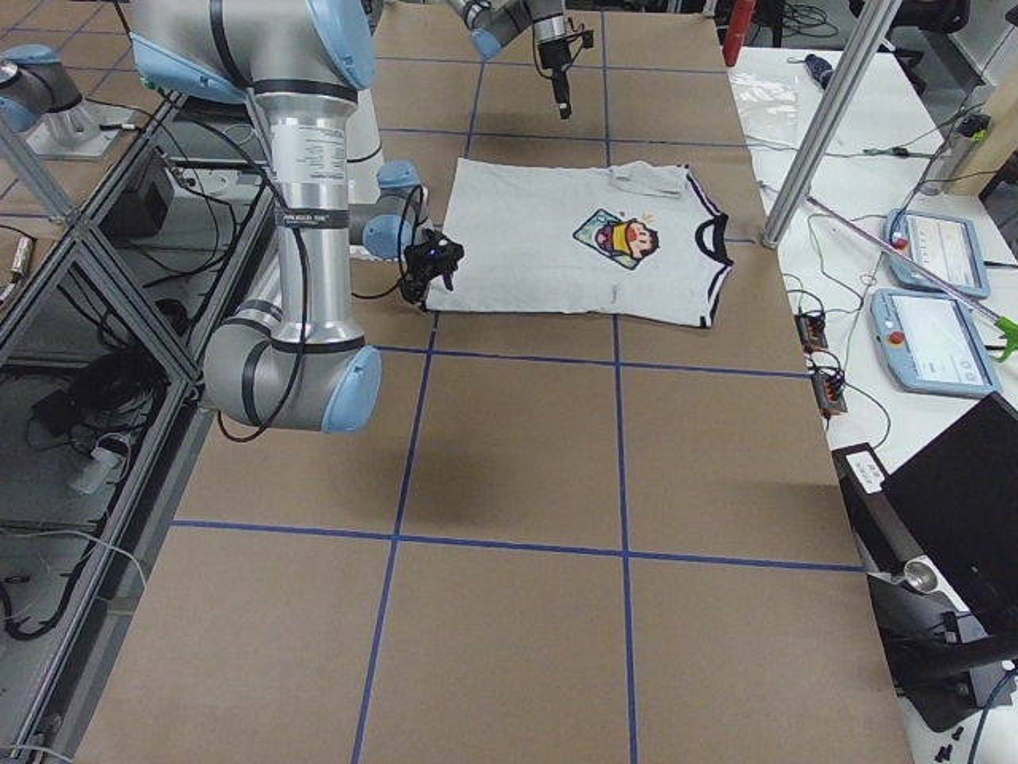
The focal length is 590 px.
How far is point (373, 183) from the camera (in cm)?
133.6
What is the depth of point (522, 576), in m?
0.98
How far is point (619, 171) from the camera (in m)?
1.59
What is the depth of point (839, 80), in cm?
110.7
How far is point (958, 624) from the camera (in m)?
0.98
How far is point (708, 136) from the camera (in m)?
1.71
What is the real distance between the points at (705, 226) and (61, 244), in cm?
163.3
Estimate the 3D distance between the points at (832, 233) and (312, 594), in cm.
158.0
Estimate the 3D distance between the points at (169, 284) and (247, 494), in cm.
165.5
